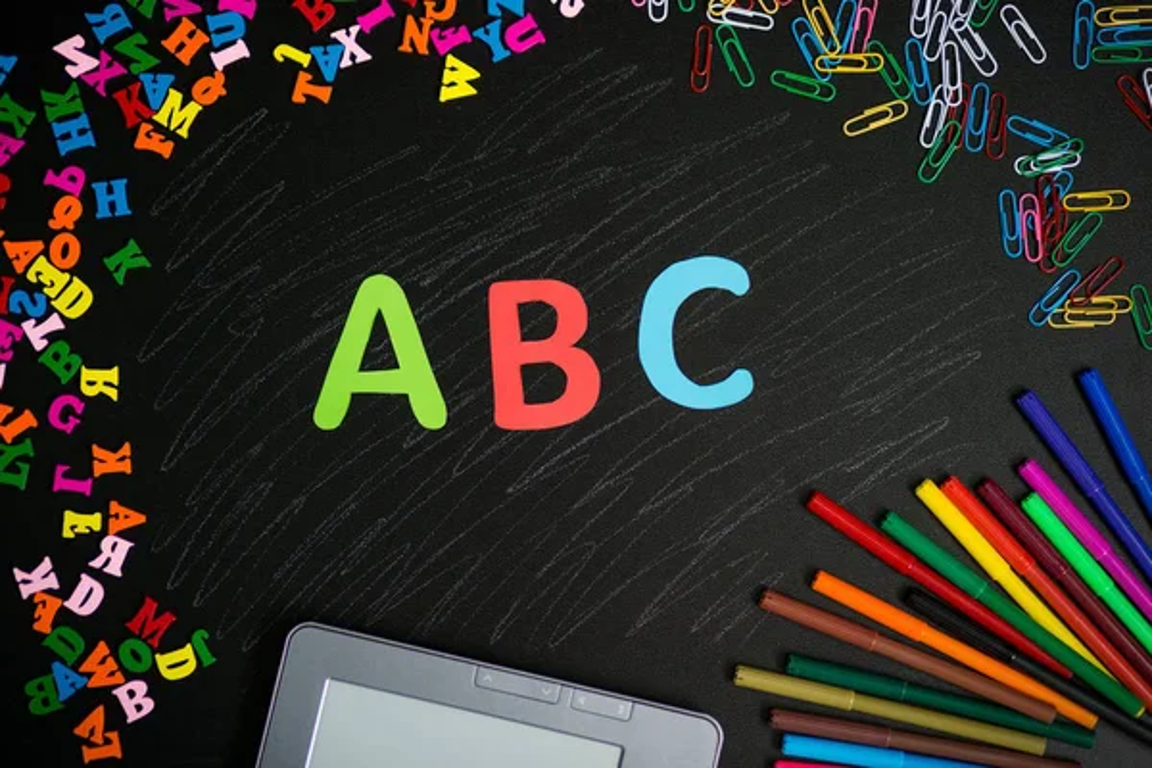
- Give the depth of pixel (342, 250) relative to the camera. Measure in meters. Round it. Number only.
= 0.85
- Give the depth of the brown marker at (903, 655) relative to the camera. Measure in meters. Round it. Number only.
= 0.85
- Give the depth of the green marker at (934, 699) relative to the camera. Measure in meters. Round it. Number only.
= 0.85
